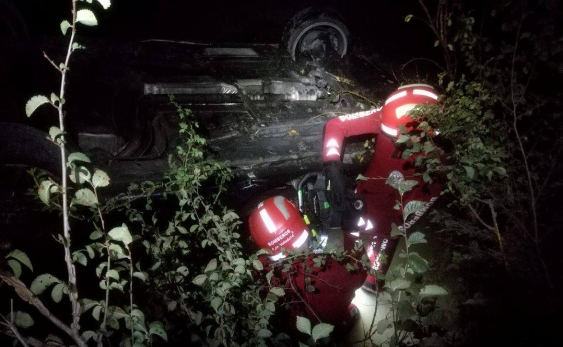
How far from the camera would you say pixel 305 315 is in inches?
89.9

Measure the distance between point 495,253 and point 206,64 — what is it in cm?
366

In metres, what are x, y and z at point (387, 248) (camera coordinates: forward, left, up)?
(3.25, -1.15, -0.82)

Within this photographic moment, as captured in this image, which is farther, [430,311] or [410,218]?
[410,218]

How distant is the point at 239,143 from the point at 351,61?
232cm

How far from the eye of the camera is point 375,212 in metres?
3.20

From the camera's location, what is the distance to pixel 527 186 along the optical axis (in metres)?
2.47

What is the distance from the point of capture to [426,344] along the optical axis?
3.90 feet

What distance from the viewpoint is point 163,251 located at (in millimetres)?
1862

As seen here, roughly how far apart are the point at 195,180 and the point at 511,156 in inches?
99.1

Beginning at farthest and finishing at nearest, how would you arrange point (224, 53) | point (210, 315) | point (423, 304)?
point (224, 53) → point (210, 315) → point (423, 304)

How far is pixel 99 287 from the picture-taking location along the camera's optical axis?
102 inches

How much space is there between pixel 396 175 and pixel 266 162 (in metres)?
1.26

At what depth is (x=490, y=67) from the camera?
9.12 ft

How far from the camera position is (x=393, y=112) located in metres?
2.65

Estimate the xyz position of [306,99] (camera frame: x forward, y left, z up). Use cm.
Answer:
(384, -32, 94)

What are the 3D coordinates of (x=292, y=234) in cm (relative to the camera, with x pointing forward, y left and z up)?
(233, -8, -47)

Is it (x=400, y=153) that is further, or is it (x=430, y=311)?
(x=400, y=153)

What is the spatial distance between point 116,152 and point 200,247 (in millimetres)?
1634

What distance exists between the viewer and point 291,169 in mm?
3117

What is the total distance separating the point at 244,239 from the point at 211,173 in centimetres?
152

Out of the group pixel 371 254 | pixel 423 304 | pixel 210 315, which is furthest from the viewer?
pixel 371 254

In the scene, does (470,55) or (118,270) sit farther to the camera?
(470,55)
